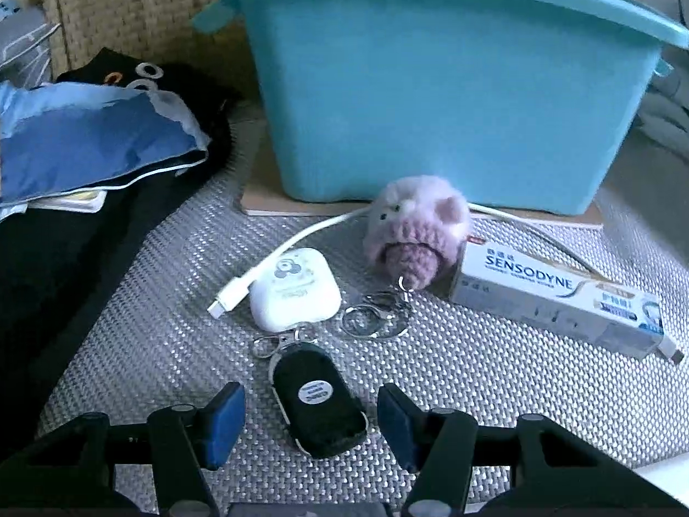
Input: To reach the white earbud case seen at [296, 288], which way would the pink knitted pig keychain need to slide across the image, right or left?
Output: left
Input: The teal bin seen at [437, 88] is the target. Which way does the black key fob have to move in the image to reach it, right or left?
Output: right
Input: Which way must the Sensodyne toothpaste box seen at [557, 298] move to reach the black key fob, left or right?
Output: left
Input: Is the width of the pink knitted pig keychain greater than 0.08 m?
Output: no
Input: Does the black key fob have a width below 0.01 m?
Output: no
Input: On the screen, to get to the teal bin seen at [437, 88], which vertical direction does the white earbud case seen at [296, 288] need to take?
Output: up
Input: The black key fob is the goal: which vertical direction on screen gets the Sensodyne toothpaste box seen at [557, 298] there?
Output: down
